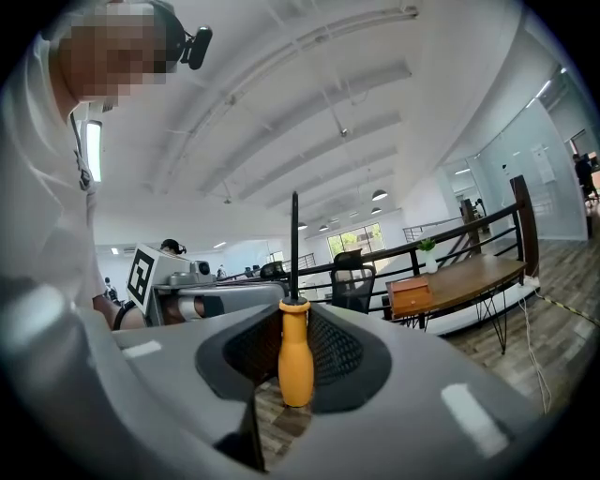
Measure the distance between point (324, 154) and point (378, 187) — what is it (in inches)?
154.57

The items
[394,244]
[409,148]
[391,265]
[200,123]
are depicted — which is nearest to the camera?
[200,123]

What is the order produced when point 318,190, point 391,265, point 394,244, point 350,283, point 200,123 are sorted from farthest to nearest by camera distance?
1. point 394,244
2. point 318,190
3. point 391,265
4. point 200,123
5. point 350,283

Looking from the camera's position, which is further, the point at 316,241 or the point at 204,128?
the point at 316,241

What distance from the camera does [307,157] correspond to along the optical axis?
3853 millimetres

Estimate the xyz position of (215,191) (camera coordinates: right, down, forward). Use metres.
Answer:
(-2.619, -1.421, 4.076)

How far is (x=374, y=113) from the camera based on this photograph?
2.55m

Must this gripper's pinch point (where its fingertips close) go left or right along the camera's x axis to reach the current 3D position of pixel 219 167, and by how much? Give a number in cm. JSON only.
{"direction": "left", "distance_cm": 198.9}

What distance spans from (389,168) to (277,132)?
502.7 cm

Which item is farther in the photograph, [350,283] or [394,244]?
[394,244]

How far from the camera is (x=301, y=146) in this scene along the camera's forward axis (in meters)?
3.45

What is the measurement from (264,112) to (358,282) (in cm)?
311.2

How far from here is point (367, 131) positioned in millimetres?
3033

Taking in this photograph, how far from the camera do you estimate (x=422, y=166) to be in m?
2.87

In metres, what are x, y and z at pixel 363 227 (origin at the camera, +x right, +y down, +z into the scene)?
(3.614, -0.481, 7.340)

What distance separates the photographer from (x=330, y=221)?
25.188 ft

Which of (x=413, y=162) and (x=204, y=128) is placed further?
(x=413, y=162)

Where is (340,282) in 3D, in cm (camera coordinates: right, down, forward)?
(45.4, 48.5, 140.4)

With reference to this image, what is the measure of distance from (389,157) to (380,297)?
477.2 cm

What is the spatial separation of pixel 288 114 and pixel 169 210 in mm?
4255

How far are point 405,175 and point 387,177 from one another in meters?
1.26

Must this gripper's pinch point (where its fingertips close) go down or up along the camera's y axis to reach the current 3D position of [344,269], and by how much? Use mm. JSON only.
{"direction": "down", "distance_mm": 292}

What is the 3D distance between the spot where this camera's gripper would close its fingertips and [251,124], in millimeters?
3280

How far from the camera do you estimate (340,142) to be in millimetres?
3399

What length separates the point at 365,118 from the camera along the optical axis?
8.858ft

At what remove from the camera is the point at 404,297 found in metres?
0.75

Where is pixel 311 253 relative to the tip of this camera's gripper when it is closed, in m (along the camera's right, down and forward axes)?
(0.815, 0.917, 7.695)
